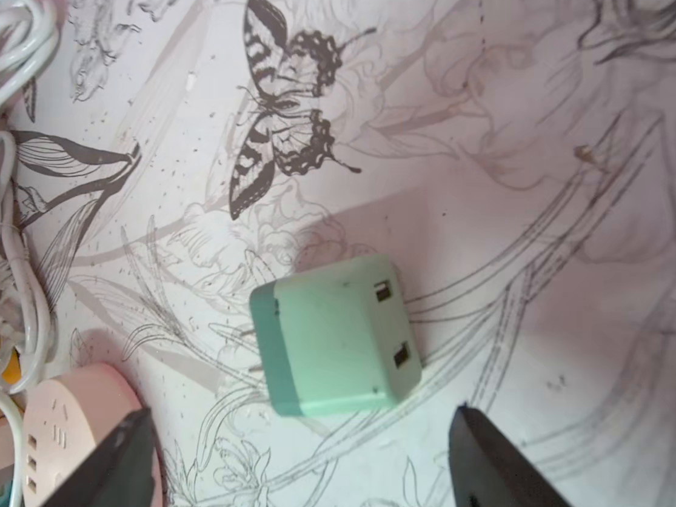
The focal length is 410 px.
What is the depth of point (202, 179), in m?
0.194
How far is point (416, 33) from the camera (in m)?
0.131
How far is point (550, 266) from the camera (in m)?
0.110
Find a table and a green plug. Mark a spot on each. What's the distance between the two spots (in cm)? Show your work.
Table: at (612, 286), depth ≈ 10.2 cm
Green plug: at (333, 338), depth ≈ 11.9 cm
Gap across the image ≈ 7.0 cm
Depth gap = 11.9 − 10.2 = 1.7 cm
Distance = √(gap across the image² + depth gap²) = √(7.0² + 1.7²) = 7.2 cm
